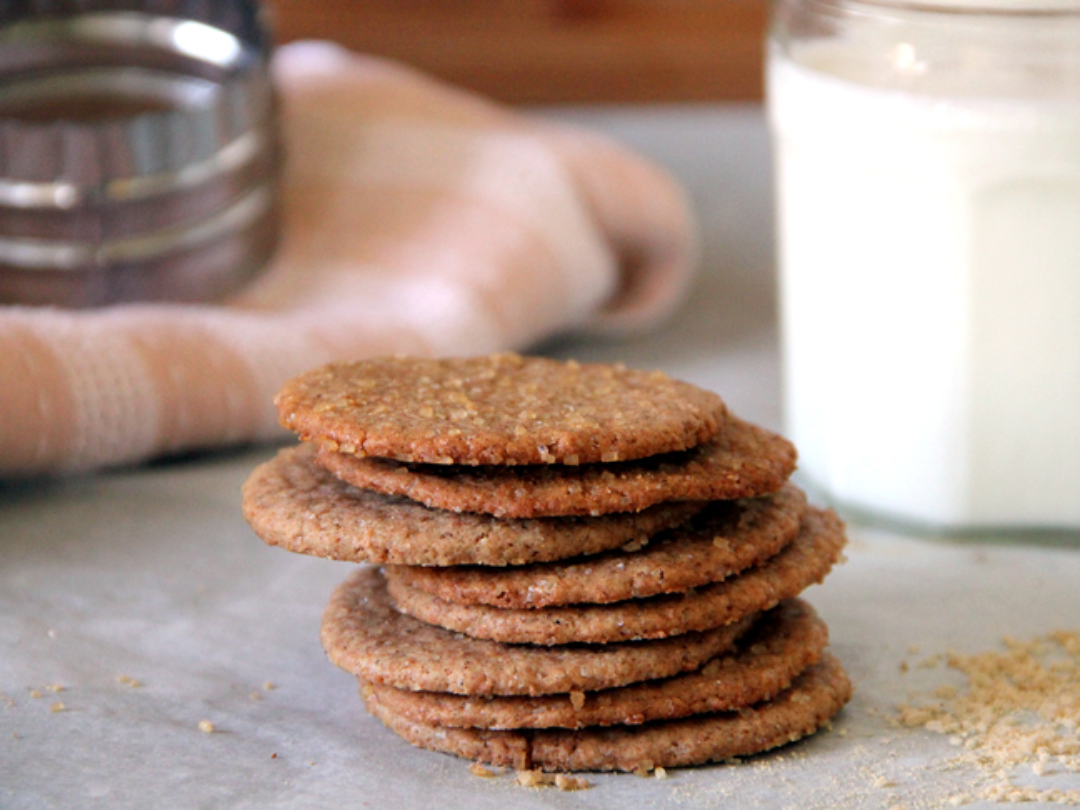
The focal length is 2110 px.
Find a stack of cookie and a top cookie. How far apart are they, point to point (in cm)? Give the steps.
Stack of cookie: at (559, 560), depth: about 27.6 cm
Top cookie: at (495, 410), depth: about 28.4 cm
Gap across the image: about 2.1 cm
Depth gap = 28.4 - 27.6 = 0.8 cm
Distance = sqrt(gap across the image^2 + depth gap^2) = sqrt(2.1^2 + 0.8^2) = 2.2 cm
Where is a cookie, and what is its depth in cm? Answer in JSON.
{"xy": [644, 737], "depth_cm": 28.1}
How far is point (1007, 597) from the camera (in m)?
0.341
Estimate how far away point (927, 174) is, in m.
0.344
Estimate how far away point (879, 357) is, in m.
0.357
